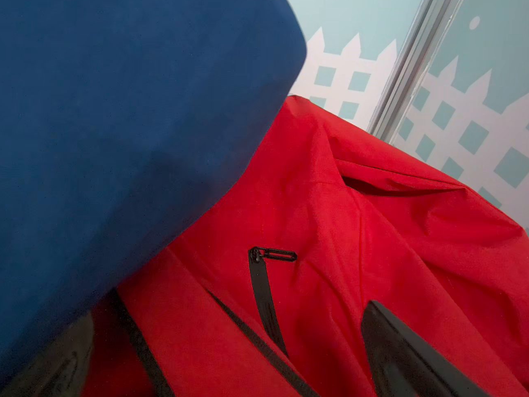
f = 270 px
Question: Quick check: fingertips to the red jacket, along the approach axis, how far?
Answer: Roughly 0.117 m

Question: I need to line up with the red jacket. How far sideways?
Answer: Right by 0.135 m

